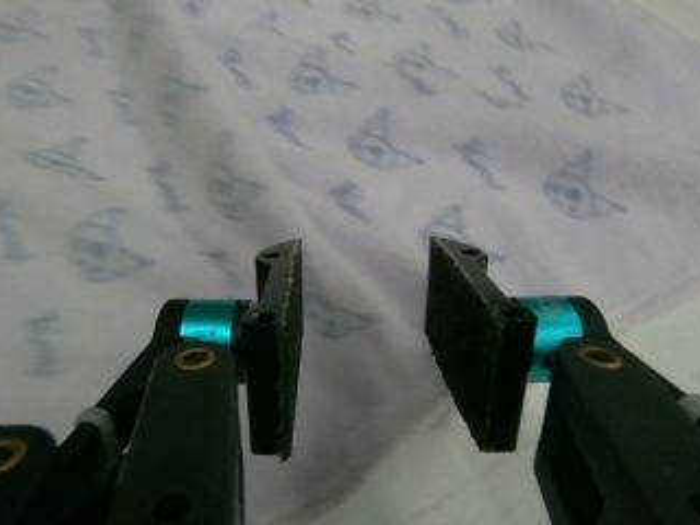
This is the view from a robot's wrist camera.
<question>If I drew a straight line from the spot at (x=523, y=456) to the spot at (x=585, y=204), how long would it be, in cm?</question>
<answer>My estimate is 10.3 centimetres.</answer>
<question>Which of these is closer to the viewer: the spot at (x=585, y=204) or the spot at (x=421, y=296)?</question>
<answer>Closer: the spot at (x=421, y=296)</answer>
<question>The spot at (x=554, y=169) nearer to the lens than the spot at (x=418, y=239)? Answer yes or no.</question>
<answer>No.</answer>
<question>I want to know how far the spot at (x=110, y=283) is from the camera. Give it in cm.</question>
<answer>Roughly 15.2 centimetres.</answer>
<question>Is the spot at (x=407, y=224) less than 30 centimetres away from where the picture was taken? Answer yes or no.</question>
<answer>Yes.</answer>
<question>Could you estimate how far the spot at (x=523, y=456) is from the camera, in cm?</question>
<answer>It's 13.5 centimetres away.</answer>
